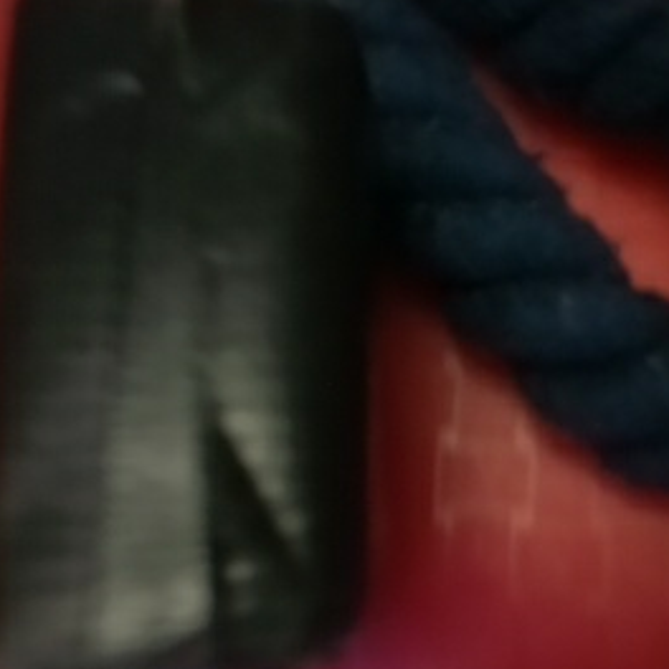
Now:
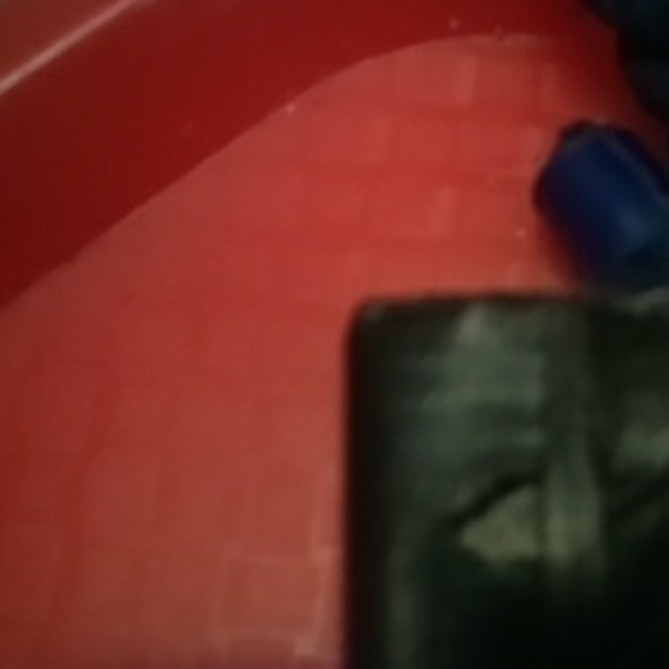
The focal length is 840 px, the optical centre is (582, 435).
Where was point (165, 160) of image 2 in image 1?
out of view
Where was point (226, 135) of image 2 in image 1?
out of view
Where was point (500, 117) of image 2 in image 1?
out of view
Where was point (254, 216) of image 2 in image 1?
out of view
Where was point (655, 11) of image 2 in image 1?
out of view
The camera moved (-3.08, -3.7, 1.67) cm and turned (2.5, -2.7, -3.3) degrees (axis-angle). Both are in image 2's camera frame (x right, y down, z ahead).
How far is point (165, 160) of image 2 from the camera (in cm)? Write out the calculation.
In image 1: out of view, so can't triangulate
Estimated depth ≈ 8.5 cm
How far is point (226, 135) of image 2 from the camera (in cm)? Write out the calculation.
In image 1: out of view, so can't triangulate
Estimated depth ≈ 8.8 cm
